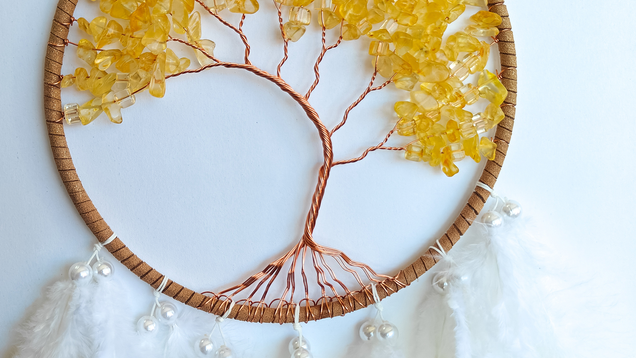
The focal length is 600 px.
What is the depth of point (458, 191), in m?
0.205
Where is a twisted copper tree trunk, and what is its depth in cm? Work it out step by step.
Pixel: (322, 137)
Opposite edges: (251, 63), (314, 246)
Size in the image = √((314 − 251)² + (246 − 63)²) = 194 px
Actual size ≈ 6.2 cm
Distance from the camera = focal length × actual size ÷ size in the image = 600 × 6.2 ÷ 194 = 19.2 cm
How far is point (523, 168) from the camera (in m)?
0.209
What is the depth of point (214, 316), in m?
0.204
